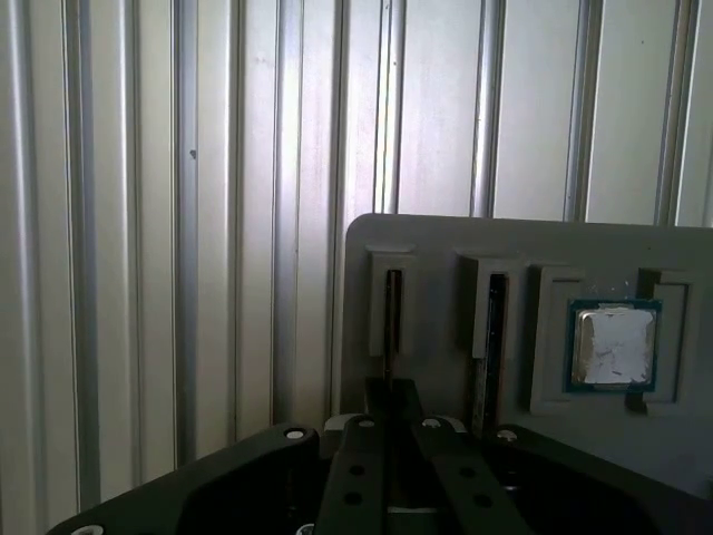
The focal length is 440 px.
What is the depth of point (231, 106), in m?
0.170
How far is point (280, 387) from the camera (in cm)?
18.2
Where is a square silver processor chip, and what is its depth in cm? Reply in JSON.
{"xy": [615, 334], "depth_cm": 16.4}
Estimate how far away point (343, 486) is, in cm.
8.4
